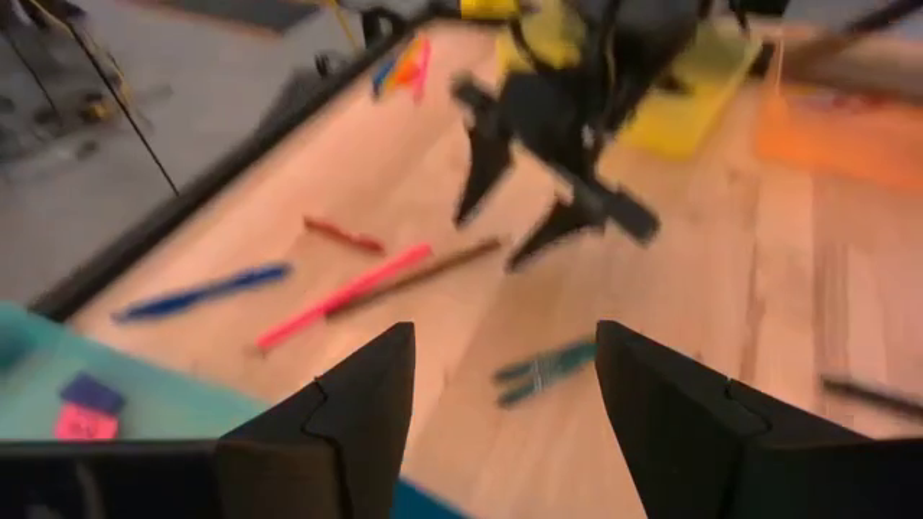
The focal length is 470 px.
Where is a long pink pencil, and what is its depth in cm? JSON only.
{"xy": [414, 254], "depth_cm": 40.6}
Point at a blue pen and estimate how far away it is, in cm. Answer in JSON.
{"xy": [257, 276], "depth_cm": 39.1}
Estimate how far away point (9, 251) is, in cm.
159.4
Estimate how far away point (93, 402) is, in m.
0.316
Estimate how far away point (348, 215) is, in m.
0.444
